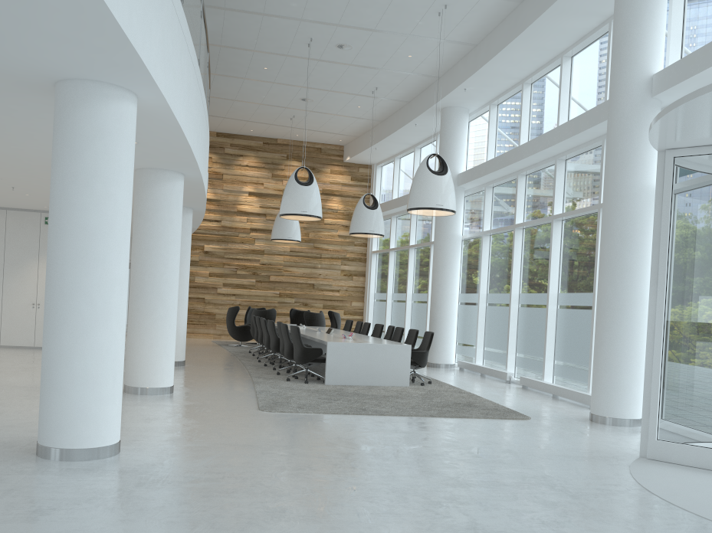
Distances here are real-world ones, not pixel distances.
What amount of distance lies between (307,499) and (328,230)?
728 inches

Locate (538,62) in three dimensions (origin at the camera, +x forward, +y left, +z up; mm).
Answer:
(13123, -3446, 3846)

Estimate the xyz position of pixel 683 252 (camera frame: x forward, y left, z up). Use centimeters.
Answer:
(675, -324, 14)

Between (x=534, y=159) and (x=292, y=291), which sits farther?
(x=292, y=291)

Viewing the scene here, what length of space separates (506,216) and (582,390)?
4777mm

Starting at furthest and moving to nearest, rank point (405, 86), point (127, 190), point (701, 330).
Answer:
point (405, 86), point (701, 330), point (127, 190)

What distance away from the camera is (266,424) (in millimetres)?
7510

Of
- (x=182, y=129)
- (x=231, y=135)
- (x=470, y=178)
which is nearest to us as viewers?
(x=182, y=129)

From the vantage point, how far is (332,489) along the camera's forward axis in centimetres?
502

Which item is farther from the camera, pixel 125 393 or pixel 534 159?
pixel 534 159

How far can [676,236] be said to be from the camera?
22.3ft

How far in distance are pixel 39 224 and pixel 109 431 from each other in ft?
36.2

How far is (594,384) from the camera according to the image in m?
9.05

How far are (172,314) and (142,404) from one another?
4.91 feet

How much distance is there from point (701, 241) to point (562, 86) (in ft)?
21.6

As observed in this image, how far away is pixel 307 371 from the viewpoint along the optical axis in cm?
1167

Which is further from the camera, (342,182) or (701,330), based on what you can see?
(342,182)

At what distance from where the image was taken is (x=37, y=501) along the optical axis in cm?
437

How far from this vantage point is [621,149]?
9.01 m

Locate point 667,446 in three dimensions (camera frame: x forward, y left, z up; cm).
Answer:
(663, -308, -179)

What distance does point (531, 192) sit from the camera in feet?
44.9

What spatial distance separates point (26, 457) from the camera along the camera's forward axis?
548cm

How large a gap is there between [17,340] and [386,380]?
28.6 feet
